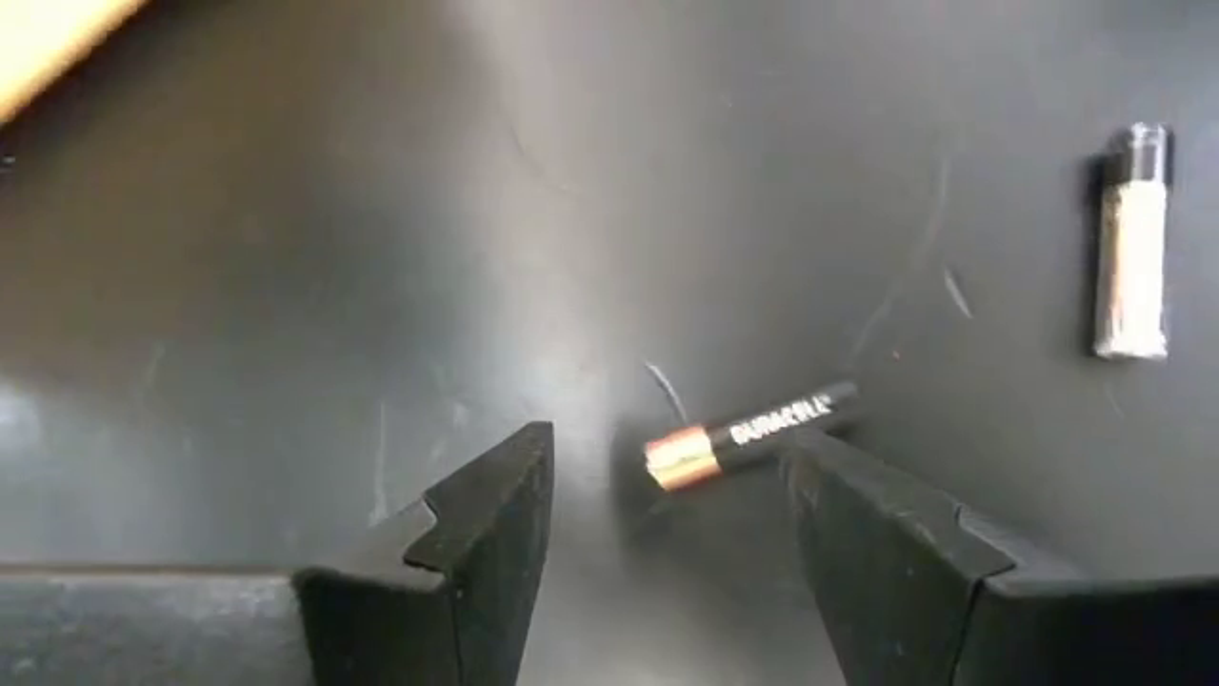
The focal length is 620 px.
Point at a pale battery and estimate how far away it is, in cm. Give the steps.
Pixel: (1132, 248)
Opposite edges: (1128, 357), (1133, 125)
Apparent span = √((1133 - 1128)² + (357 - 125)²) = 232 px
Physical span ≈ 5.1 cm
Distance from the camera = focal length × physical span / apparent span = 620 × 5.1 / 232 = 13.6 cm
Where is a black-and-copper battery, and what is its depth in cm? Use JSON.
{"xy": [749, 433], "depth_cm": 13.6}
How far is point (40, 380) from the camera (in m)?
0.18
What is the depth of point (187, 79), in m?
0.19
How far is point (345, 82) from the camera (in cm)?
17.6
